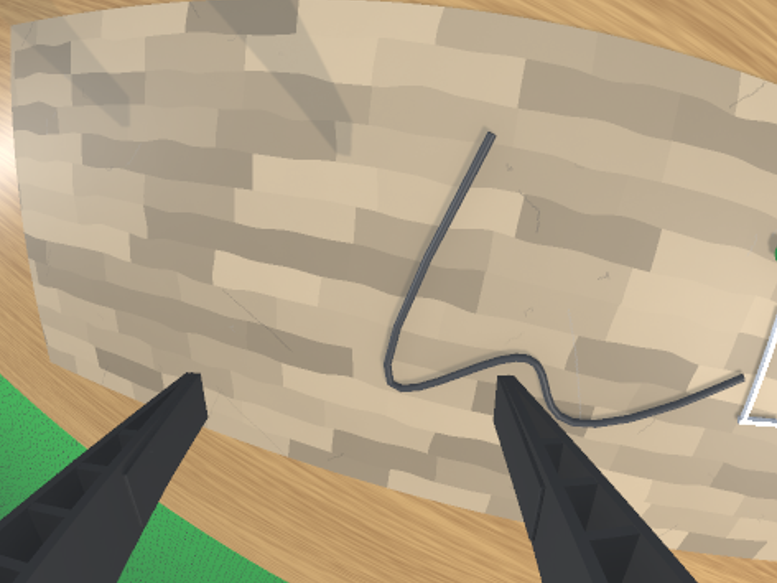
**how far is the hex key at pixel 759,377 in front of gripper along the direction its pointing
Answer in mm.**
44 mm forward.

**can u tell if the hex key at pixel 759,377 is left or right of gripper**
Right.

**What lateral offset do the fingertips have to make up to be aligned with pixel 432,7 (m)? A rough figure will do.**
I'd say 0.02 m to the right.

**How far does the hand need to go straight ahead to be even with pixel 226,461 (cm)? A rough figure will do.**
About 13 cm, forward only.

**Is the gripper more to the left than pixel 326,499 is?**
no

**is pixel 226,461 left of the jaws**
yes

